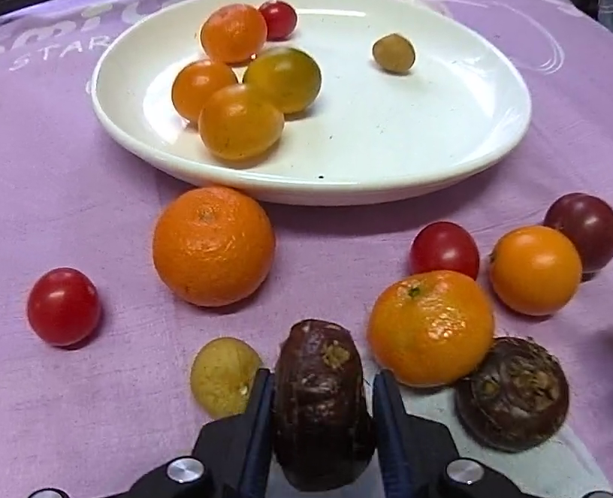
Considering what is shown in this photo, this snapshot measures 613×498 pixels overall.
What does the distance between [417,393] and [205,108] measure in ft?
0.498

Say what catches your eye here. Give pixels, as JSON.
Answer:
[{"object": "white plate", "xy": [480, 151]}]

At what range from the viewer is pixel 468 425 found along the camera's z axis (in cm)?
14.4

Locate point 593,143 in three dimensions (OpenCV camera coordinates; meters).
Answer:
(0.193, -0.074, 0.264)

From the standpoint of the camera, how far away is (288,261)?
0.193 metres

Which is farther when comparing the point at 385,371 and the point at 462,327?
the point at 462,327

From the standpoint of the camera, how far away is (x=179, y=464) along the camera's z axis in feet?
0.256

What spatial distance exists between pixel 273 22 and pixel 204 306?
226mm

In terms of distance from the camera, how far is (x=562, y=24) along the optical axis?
1.277 ft

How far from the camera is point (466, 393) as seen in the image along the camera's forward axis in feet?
0.476

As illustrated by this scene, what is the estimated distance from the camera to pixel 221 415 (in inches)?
5.35

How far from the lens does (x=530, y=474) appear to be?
0.136 metres

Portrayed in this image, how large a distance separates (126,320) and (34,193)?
0.103 meters

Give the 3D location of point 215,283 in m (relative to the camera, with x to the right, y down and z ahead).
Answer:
(-0.031, 0.012, 0.158)

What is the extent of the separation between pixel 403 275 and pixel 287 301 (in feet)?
0.165

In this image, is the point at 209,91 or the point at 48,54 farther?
the point at 48,54

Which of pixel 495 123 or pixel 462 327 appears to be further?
pixel 495 123

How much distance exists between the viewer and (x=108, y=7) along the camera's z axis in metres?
0.370
